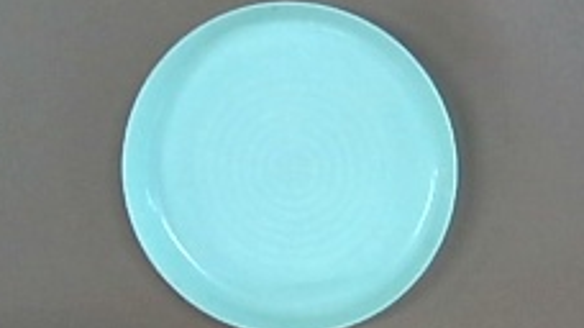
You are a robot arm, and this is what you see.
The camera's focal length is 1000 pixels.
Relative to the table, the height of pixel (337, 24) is 0 cm.
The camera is 56 cm above the table.
